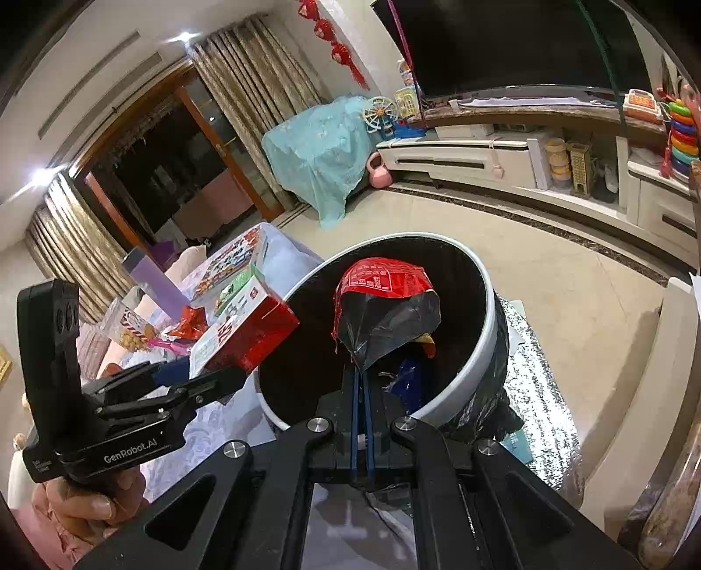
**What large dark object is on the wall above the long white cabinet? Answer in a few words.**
A television screen

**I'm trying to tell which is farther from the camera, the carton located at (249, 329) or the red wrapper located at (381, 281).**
the carton

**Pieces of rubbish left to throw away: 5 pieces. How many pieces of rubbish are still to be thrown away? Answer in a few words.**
5 pieces

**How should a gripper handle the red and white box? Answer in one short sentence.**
Grip it lightly by its sides so it doesn't get crushed.

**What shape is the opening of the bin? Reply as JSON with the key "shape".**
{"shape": "round"}

